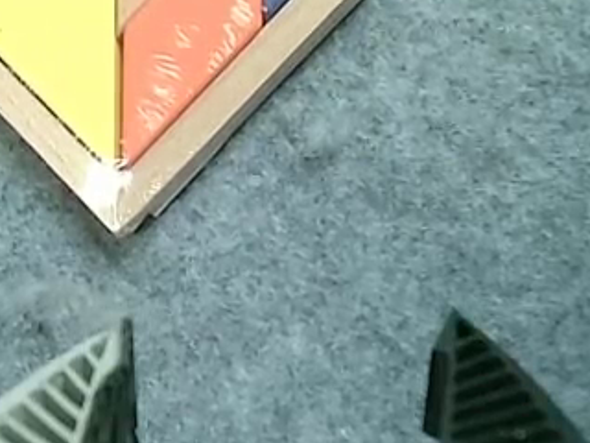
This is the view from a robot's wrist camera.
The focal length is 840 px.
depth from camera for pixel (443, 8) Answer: 22 cm
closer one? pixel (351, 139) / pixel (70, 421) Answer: pixel (70, 421)
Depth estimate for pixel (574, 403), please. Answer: 21 cm
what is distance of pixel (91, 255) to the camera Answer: 23 cm
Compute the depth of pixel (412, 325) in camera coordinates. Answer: 21 cm
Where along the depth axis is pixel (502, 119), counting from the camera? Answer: 22 cm
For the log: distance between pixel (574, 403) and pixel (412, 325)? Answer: 4 cm
